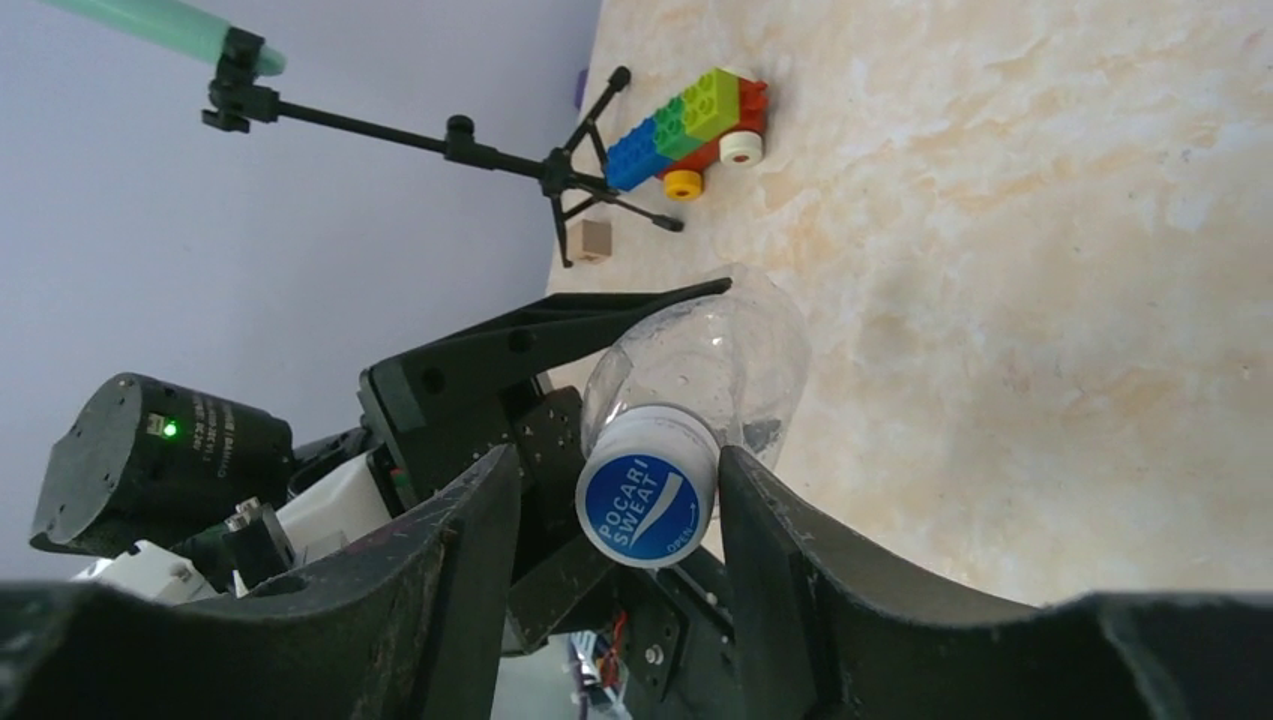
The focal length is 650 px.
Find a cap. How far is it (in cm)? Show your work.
Position in the image: (647, 479)
Opposite edges: (630, 564), (665, 406)
Span in the image = sqrt((665 - 630)^2 + (564 - 406)^2) = 162 px
True span ≈ 3.5 cm
Depth = focal length * true span / span in the image = 650 * 3.5 / 162 = 14.0 cm
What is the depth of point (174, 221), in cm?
57.0
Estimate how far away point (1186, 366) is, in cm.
22.7
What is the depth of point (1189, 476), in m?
0.22
